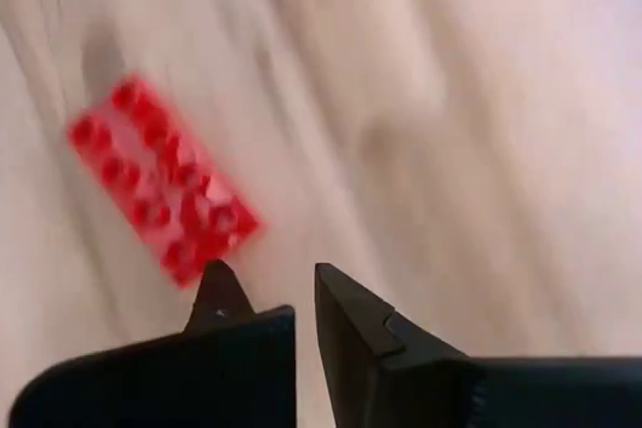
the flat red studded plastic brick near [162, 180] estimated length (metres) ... 0.070
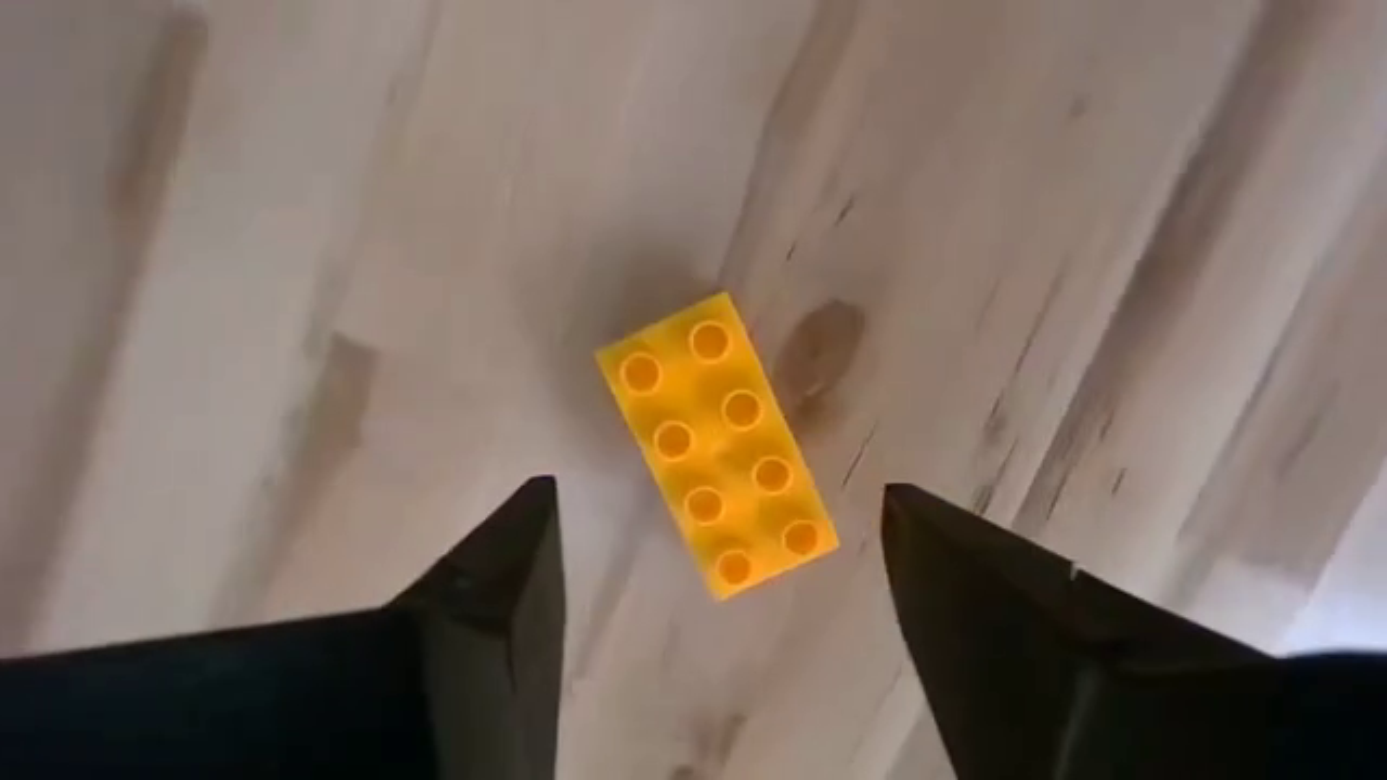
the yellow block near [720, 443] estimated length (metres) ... 0.063
